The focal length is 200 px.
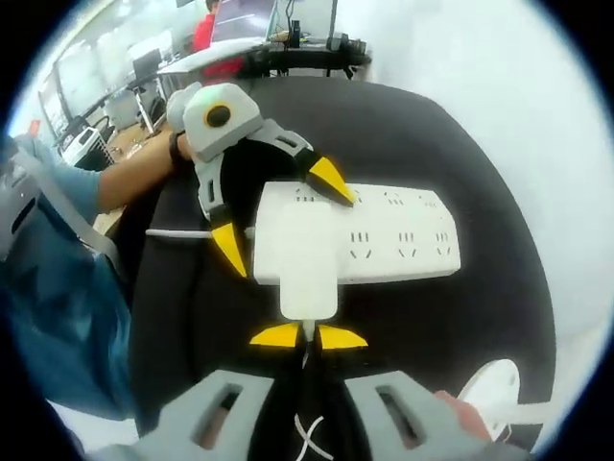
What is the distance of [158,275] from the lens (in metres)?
0.166

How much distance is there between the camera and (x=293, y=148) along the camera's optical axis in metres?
0.175

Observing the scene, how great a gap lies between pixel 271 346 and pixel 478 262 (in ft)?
0.859

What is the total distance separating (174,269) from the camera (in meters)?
0.171

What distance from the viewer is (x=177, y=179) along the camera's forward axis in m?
0.235

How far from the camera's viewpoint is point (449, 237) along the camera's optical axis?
0.169m

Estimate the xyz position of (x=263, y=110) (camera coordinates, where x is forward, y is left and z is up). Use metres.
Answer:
(0.336, 0.089, 0.235)

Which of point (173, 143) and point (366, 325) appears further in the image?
point (173, 143)

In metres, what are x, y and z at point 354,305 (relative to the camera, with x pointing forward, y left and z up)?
(0.165, -0.040, -0.065)

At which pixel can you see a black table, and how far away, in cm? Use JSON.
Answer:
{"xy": [459, 158], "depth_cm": 30.8}

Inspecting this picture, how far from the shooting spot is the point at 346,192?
167mm

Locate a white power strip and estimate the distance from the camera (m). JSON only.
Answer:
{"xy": [384, 235], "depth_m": 0.166}

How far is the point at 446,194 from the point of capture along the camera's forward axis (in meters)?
0.247

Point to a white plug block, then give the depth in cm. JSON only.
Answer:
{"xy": [299, 252], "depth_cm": 11.0}

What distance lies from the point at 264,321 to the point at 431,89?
2.779 feet

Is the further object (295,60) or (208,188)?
(295,60)

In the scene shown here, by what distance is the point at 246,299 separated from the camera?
0.538ft

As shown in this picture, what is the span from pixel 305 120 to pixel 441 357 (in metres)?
0.390

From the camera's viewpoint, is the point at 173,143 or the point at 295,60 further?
the point at 295,60

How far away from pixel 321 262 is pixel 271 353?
0.178ft
